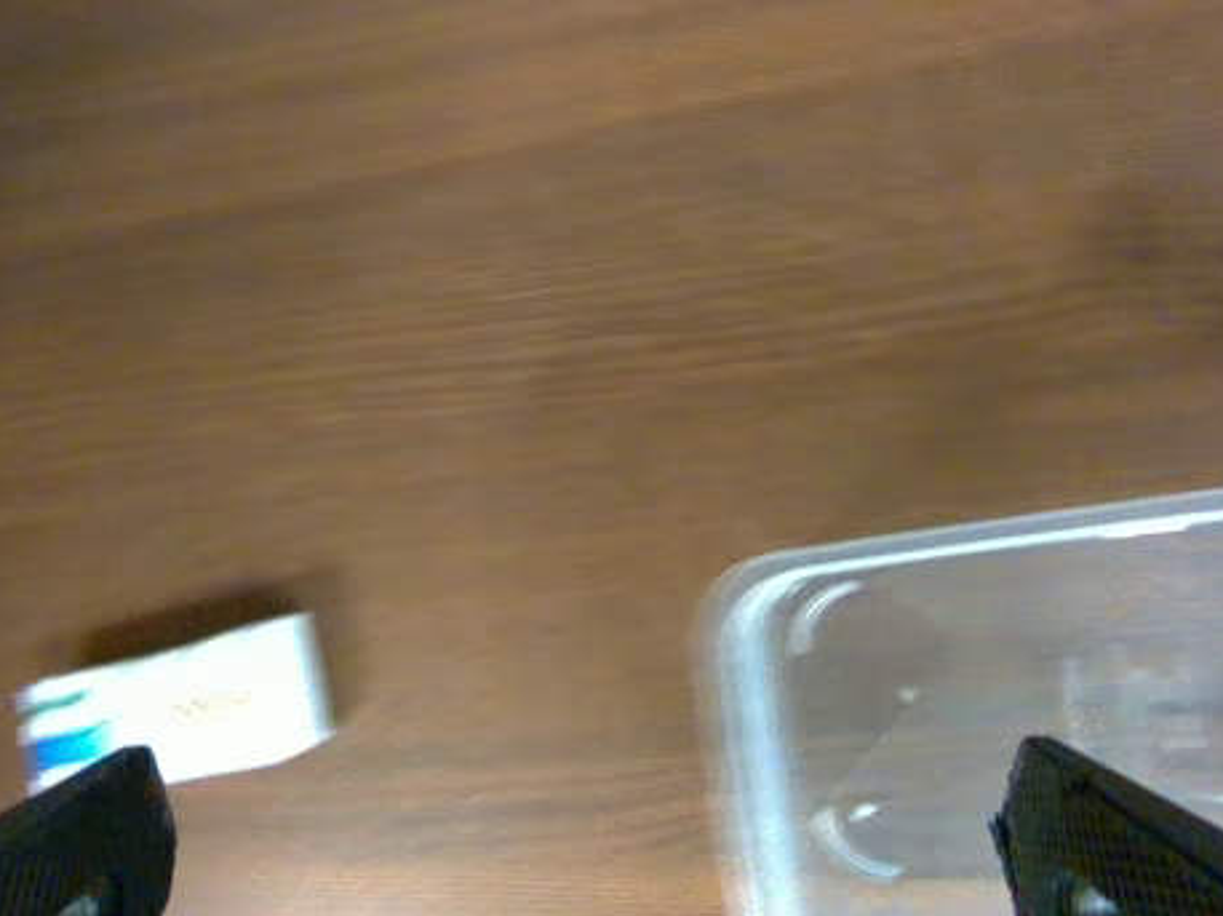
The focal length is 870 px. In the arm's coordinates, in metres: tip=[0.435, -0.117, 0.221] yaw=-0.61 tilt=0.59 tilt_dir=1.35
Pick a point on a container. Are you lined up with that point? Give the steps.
Container: at (1200, 631)
Where the gripper would land: (744, 627)
Offset right in the image ≈ 0.146 m
Offset up in the image ≈ 0.002 m
Image right, in the arm's axes = (cos(yaw), sin(yaw)) = (cos(-0.61), sin(-0.61)) = (0.820, -0.573)
Image up, in the arm's axes = (-sin(yaw), cos(yaw)) = (0.573, 0.820)
Move = offset right × image right + offset up × image up = 0.146 × (0.820, -0.573) + 0.002 × (0.573, 0.820) = (0.121, -0.082) m
Goal = tip + move = (0.435, -0.117) + (0.121, -0.082) = (0.556, -0.199) m
Length of the move = √(0.121² + (-0.082)²) = 0.146 m
Lined up (within 0.02 m)? 0.146 ≥ 0.02, so no
